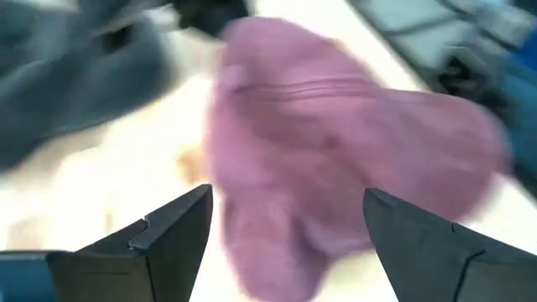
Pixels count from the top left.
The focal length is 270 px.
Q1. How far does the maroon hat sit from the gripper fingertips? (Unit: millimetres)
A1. 97

